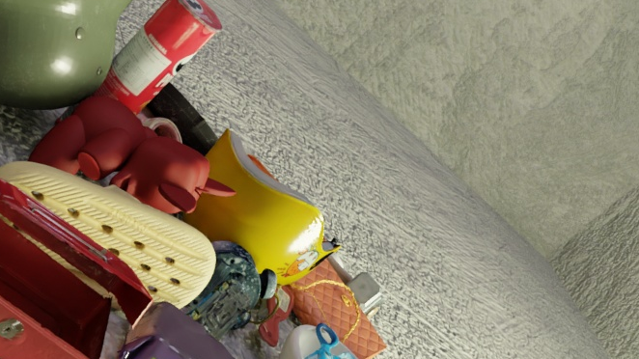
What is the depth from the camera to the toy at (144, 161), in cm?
99.3
